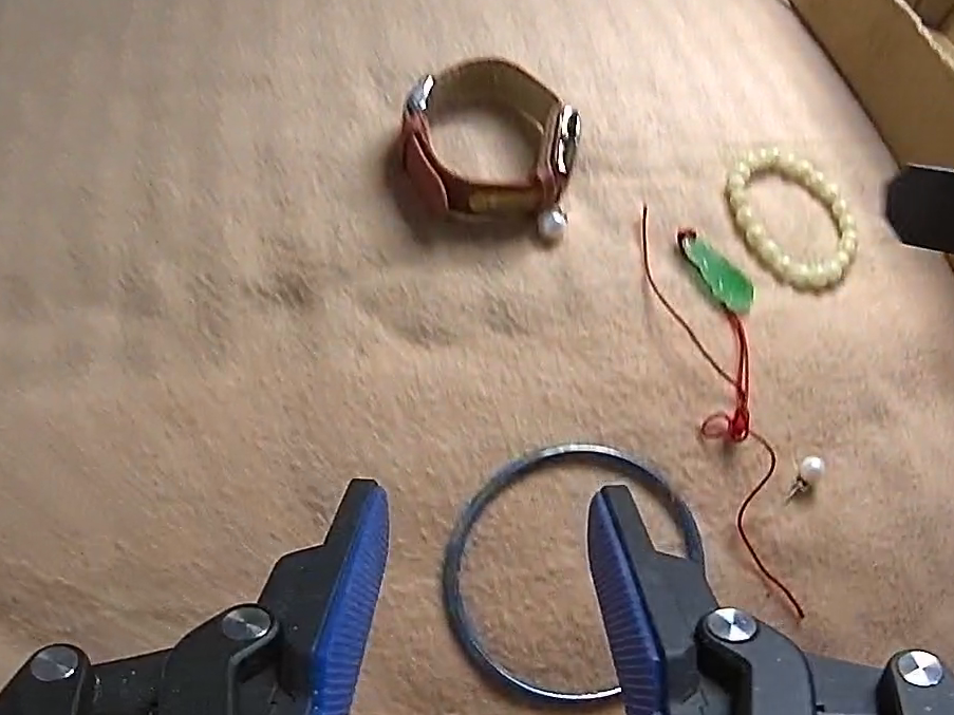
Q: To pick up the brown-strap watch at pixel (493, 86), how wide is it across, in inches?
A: 2.2
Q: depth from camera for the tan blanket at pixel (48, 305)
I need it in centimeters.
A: 16.6
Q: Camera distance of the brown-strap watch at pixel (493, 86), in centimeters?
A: 21.9
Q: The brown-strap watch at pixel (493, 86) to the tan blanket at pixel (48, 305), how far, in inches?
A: 6.5
